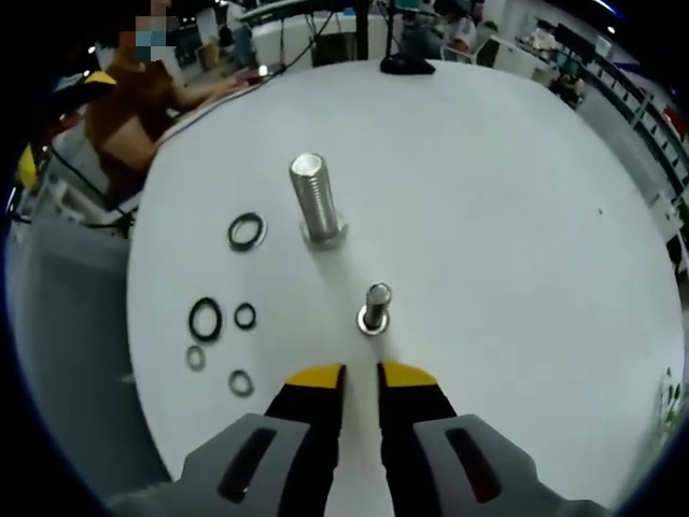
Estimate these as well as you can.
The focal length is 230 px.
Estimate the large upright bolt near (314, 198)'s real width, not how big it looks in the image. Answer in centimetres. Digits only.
1.8
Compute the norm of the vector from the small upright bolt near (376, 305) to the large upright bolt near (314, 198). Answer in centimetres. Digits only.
6.4
